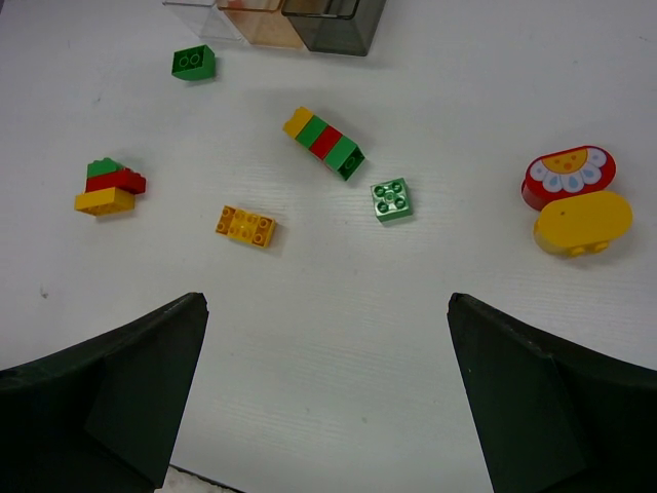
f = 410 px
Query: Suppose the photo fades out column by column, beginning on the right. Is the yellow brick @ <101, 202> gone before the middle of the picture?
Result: no
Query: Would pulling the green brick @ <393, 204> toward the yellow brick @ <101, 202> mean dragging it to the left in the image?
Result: yes
